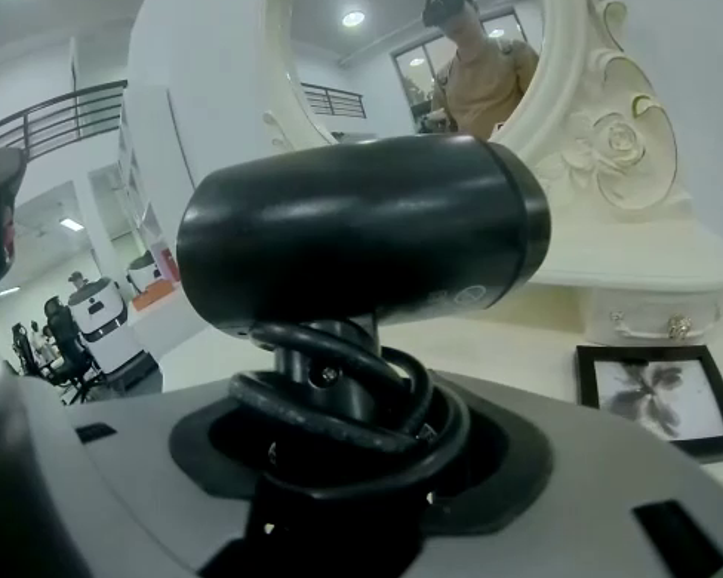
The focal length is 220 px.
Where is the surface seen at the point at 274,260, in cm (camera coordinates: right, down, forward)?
(-2.9, -0.9, 7.1)

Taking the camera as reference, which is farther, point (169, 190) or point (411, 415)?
point (169, 190)

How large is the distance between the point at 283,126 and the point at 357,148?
0.44m

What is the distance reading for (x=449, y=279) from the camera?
0.256 feet

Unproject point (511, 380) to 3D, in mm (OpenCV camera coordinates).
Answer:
(148, 94, 195)

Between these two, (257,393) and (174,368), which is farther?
(174,368)

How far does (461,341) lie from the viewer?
26.4 centimetres

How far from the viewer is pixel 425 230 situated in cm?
6.9

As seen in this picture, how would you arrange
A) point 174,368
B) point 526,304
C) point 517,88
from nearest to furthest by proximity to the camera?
point 526,304 → point 174,368 → point 517,88

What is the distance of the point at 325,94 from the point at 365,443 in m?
5.01

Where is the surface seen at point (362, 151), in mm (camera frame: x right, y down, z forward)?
(0, -49, 71)

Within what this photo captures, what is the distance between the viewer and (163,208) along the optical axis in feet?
2.88

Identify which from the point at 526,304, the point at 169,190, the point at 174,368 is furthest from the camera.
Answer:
the point at 169,190

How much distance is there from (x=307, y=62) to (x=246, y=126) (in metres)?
4.57

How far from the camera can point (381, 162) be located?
68 millimetres

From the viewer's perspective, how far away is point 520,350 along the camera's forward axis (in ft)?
0.71

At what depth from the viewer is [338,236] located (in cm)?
6.9

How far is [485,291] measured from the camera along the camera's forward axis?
0.279 ft

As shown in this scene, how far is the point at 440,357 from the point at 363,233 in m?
0.23

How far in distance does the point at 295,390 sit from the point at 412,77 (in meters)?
4.96

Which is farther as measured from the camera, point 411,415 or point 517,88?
point 517,88

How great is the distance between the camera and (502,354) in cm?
22.2

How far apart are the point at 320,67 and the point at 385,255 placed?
5.31m
